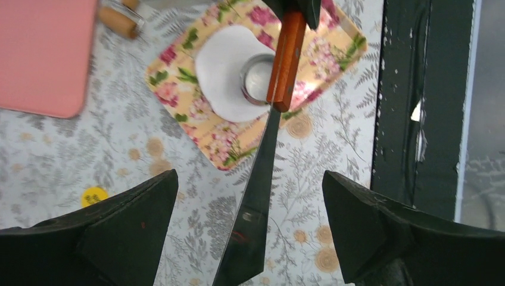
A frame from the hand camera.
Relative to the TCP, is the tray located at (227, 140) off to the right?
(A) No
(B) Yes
(A)

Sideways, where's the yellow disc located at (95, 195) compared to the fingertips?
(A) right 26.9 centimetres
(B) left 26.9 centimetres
(B)

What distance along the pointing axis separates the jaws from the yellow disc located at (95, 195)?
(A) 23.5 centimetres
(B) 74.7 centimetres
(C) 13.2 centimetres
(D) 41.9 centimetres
(C)

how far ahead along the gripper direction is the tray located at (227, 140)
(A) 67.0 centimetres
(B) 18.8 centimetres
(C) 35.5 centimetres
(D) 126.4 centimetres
(B)

